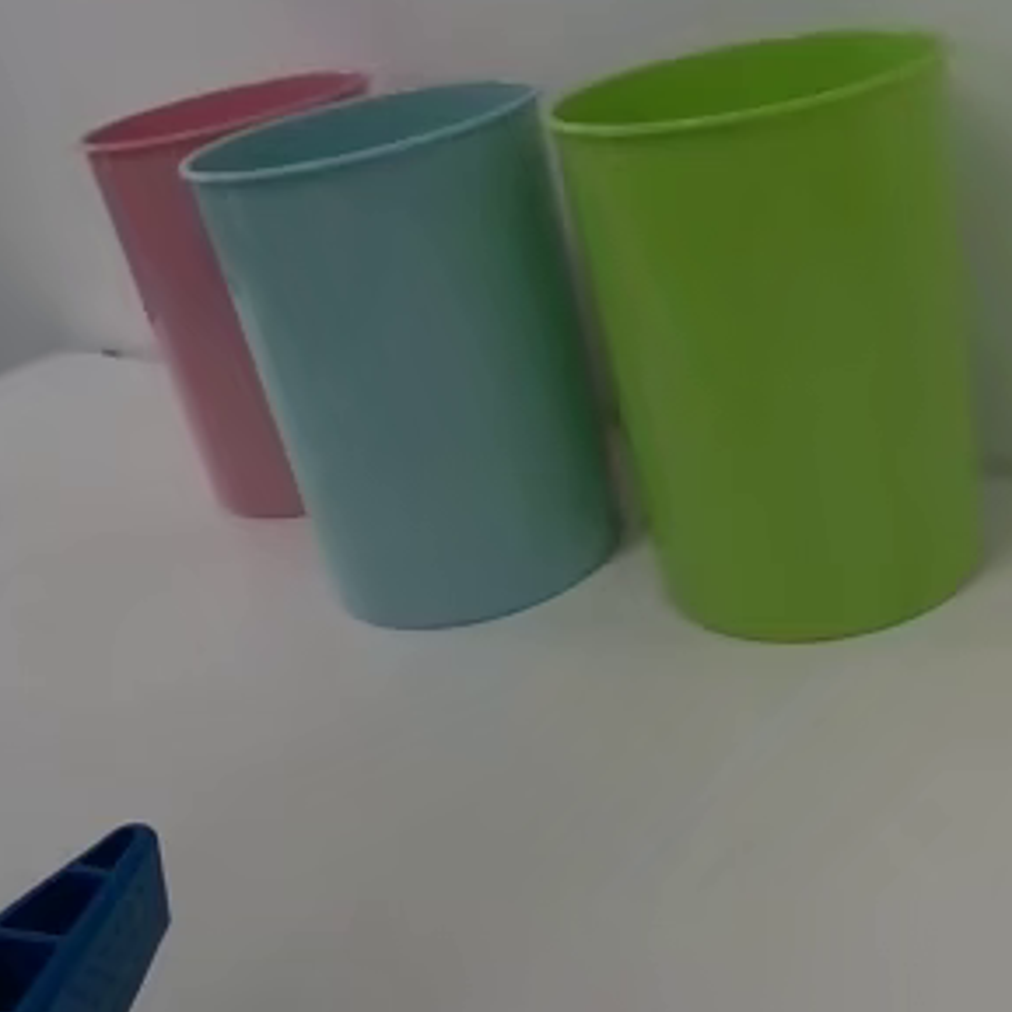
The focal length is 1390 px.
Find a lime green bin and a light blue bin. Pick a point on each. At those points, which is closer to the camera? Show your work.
Lime green bin: pixel (779, 285), depth ≈ 48.2 cm
Light blue bin: pixel (411, 316), depth ≈ 55.5 cm
Depths: 48.2 < 55.5
Answer: lime green bin
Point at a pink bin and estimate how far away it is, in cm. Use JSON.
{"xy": [134, 166], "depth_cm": 68.1}
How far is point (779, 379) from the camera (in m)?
0.501
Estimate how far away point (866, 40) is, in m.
0.562
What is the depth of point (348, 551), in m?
0.623
